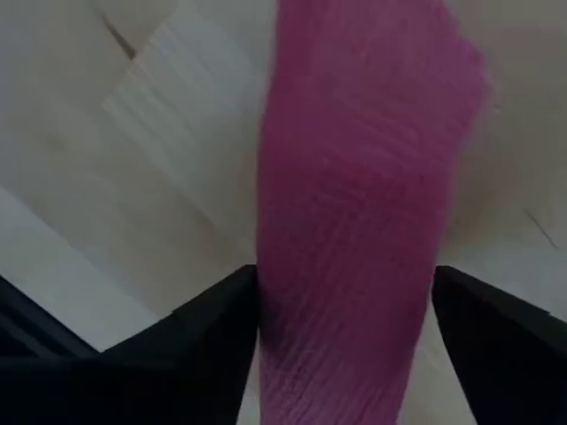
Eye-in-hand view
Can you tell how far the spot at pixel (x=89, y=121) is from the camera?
about 11.8 centimetres
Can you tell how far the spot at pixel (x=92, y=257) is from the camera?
about 13.6 centimetres
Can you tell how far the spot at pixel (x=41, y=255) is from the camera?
about 14.0 centimetres
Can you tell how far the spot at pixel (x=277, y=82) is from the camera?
about 10.0 centimetres
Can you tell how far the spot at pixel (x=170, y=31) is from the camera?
about 10.4 centimetres
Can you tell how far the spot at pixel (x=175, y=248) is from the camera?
about 12.9 centimetres
